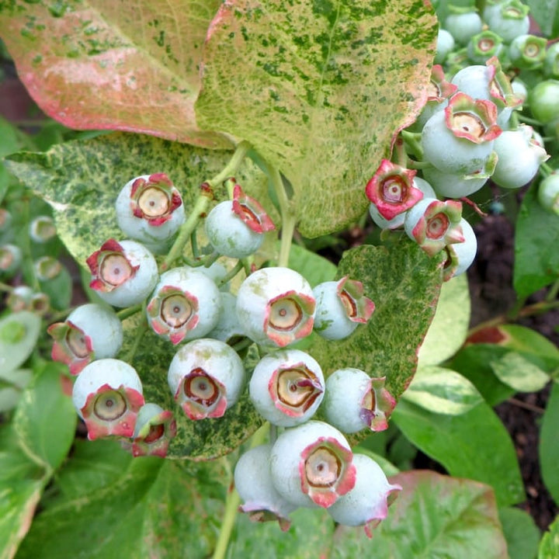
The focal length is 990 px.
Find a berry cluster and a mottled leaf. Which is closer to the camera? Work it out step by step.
Berry cluster: at (219, 362), depth ≈ 13.2 cm
Mottled leaf: at (105, 177), depth ≈ 16.7 cm
Depths: 13.2 < 16.7
Answer: berry cluster
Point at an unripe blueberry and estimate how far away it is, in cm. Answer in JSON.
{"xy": [312, 465], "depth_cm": 12.8}
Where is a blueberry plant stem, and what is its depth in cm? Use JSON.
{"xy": [204, 203], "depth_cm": 14.7}
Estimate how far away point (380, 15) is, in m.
0.142
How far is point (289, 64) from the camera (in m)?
0.150
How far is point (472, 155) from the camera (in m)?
0.131
